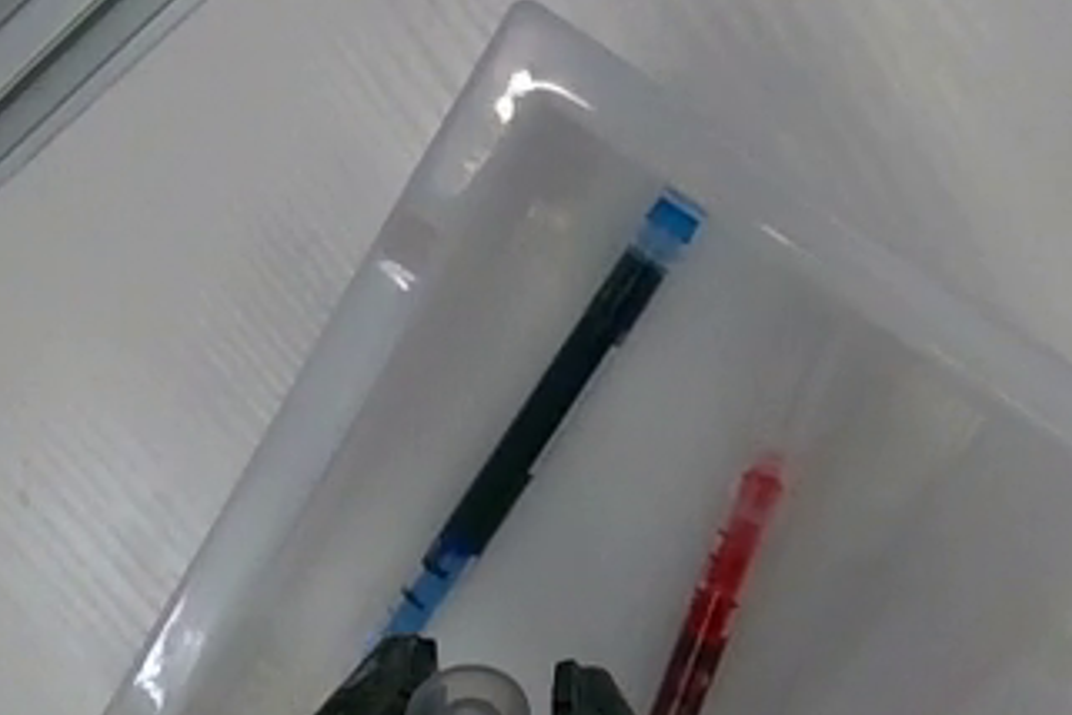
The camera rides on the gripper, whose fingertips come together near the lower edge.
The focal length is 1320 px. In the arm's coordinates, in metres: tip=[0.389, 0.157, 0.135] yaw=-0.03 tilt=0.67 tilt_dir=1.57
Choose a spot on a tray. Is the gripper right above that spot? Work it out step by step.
Tray: at (232, 576)
Where the gripper would land: (494, 683)
Gap right in the image ≈ -0.041 m
Gap up in the image ≈ 0.001 m
Image right, in the arm's axes = (cos(yaw), sin(yaw)) = (cos(-0.03), sin(-0.03)) = (1.000, -0.030)
Image up, in the arm's axes = (-sin(yaw), cos(yaw)) = (0.030, 1.000)
Move = gap right × image right + gap up × image up = -0.041 × (1.000, -0.030) + 0.001 × (0.030, 1.000) = (-0.041, 0.002) m
Target = tip + move = (0.389, 0.157) + (-0.041, 0.002) = (0.348, 0.159) m
Distance to move = √((-0.041)² + 0.002²) = 0.041 m
Lined up (within 0.02 m)? 0.041 ≥ 0.02, so no
